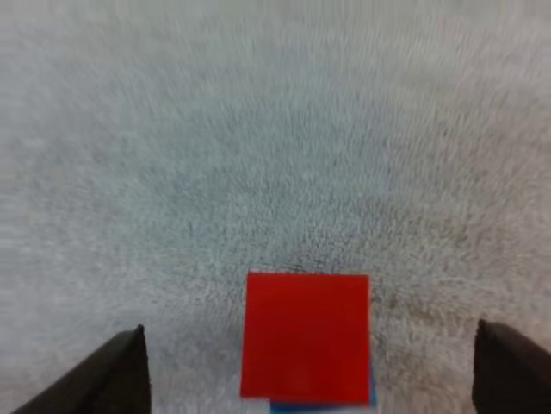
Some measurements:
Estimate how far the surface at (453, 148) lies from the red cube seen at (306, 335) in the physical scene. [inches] 5.5 inches
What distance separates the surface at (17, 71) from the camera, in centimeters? 28.0 centimeters
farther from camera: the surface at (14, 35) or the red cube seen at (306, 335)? The surface at (14, 35)
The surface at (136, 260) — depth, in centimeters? 24.7 centimeters
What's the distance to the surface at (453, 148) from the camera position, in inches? 9.9 inches
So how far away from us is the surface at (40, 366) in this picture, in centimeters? 23.6 centimeters
